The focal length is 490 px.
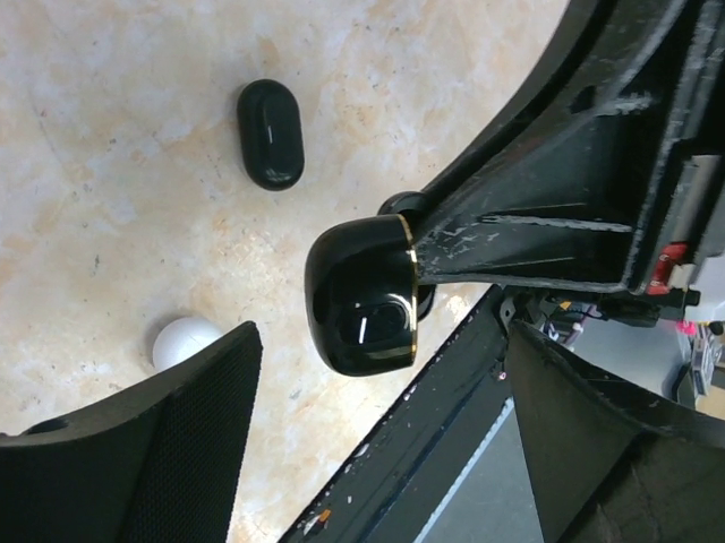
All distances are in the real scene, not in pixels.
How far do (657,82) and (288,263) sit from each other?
0.828 ft

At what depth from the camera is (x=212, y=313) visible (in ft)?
1.014

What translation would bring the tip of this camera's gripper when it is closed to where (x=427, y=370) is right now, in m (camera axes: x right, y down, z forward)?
(0.051, 0.069, 0.286)

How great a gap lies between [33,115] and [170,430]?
22.8 cm

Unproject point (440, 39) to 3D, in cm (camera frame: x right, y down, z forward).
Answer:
(6.5, -19.5, 40.7)

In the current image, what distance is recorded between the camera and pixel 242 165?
1.024 ft

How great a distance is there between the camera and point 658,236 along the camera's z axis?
144 mm

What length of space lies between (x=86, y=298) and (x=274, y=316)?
0.113 m

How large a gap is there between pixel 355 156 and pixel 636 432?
0.316 metres

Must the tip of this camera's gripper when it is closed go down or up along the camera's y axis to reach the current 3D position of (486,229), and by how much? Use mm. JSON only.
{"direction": "up", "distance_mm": 33}

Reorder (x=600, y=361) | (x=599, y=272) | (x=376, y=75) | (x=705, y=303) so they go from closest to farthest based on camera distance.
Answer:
(x=599, y=272)
(x=376, y=75)
(x=705, y=303)
(x=600, y=361)

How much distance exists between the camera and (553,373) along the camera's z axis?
106 millimetres

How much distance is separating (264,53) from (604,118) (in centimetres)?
23.7

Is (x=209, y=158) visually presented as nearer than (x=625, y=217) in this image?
No

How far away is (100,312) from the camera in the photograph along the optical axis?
27.1 cm

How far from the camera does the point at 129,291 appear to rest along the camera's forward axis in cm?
27.9

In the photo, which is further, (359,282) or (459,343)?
(459,343)

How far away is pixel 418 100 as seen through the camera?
0.397 metres

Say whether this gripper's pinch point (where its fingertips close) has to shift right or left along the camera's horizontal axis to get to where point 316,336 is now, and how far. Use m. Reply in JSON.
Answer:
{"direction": "left", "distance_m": 0.020}

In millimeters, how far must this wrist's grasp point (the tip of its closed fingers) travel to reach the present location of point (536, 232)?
63

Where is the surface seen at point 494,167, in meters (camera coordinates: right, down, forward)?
(0.041, -0.032, 0.150)

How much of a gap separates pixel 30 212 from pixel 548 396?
0.255m

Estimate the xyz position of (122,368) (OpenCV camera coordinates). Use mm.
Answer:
(-135, 55, 280)

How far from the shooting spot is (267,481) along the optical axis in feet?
1.134

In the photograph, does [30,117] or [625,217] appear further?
[30,117]

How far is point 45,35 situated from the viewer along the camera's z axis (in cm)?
24.4

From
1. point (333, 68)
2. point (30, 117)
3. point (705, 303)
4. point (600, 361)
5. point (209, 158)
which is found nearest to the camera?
point (30, 117)
